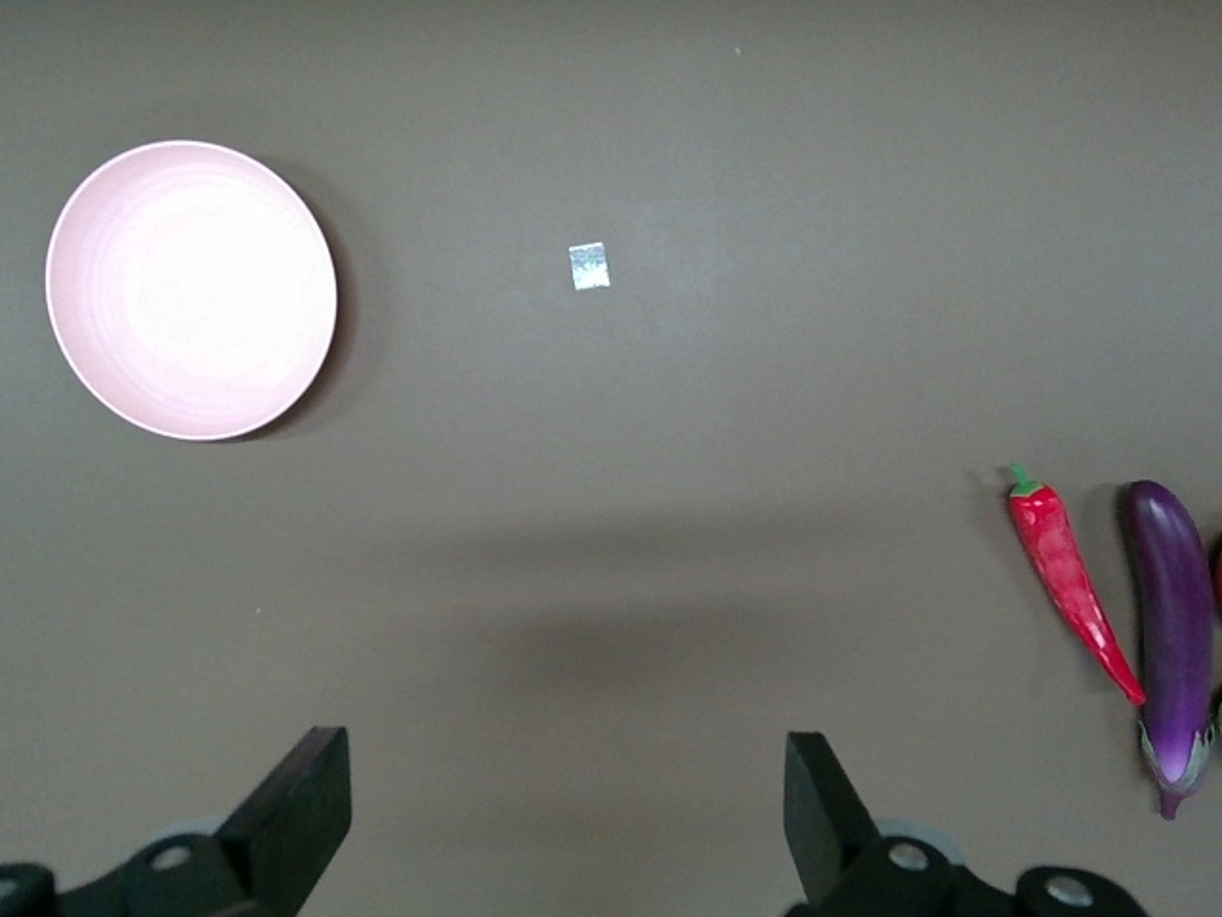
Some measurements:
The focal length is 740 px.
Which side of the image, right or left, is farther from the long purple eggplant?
Left.
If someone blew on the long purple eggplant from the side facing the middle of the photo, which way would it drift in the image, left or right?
Right.
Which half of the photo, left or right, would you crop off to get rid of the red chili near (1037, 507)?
Right.
